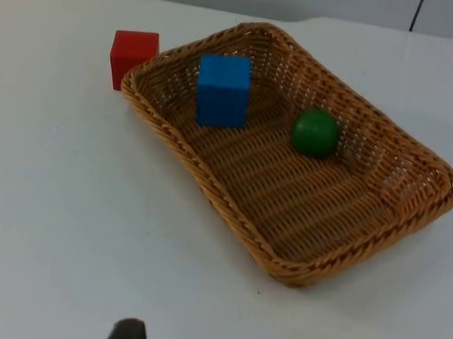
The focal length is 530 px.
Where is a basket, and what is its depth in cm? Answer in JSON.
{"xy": [189, 165], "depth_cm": 45.4}
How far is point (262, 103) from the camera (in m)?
0.58
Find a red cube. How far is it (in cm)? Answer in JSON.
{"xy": [134, 57], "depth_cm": 57.7}
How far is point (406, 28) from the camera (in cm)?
69.1
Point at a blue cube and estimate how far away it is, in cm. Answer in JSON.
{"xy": [223, 90], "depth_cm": 51.3}
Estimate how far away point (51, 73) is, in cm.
63.6
